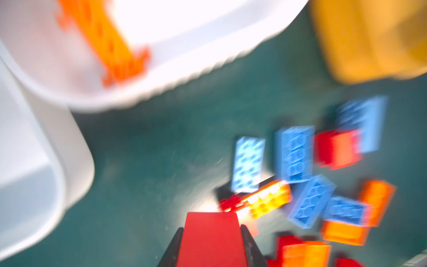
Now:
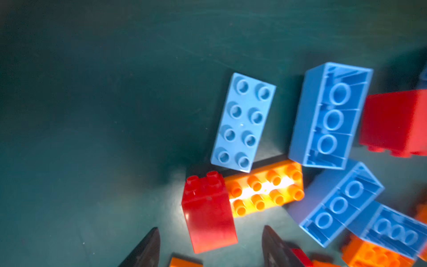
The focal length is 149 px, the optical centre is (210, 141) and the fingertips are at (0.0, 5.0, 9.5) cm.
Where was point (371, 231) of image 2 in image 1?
[334, 214]
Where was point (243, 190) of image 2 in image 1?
[254, 202]
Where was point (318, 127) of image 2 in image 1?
[286, 162]
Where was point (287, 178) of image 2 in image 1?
[278, 190]
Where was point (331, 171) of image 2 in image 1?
[301, 183]
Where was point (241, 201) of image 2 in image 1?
[253, 209]
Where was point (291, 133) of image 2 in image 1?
[276, 163]
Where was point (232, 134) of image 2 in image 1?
[242, 172]
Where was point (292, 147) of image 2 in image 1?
[277, 172]
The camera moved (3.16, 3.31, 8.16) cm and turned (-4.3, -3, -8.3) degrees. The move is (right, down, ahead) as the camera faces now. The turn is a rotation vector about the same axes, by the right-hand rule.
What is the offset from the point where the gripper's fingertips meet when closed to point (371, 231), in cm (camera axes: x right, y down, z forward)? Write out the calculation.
Match in image 1: (334, 214)
Lens distortion: small
Without the rotation = (334, 214) rotated by (4.3, 3, 8.3) degrees = (331, 221)
Disparity in x = 331 - 371 = -40 px
Pixels from centre = 331 - 210 = 121 px
Depth = (focal length * move right - pixels from centre * move ahead) / disparity = (149 * 3.16 - 121 * 8.16) / (-40) = (470.84 - 987.36) / (-40) = -516.52 / (-40) = 12.9 cm
Right of the camera ~ 14.0 cm
Down from the camera ~ 7.3 cm
From the fingertips = (right, down, depth) - fingertips = (14.0, 7.3, 12.9) - (0.0, 5.0, 9.5) = (14.0, 2.3, 3.4) cm
Is that point where the fingertips would close? no
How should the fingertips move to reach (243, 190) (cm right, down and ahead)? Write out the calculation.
Match in image 1: (254, 202)
Lens distortion: small
Without the rotation = (254, 202) rotated by (4.3, 3, 8.3) degrees = (253, 196)
Disparity in x = 253 - 243 = 10 px
Pixels from centre = 253 - 210 = 43 px
Depth = (focal length * move right - pixels from centre * move ahead) / disparity = (149 * 3.16 - 43 * 8.16) / 10 = (470.84 - 350.88) / 10 = 119.96 / 10 = 12.0 cm
Right of the camera ~ 2.6 cm
Down from the camera ~ 3.6 cm
From the fingertips = (right, down, depth) - fingertips = (2.6, 3.6, 12.0) - (0.0, 5.0, 9.5) = (2.6, -1.4, 2.5) cm
Is that point where the fingertips would close? no
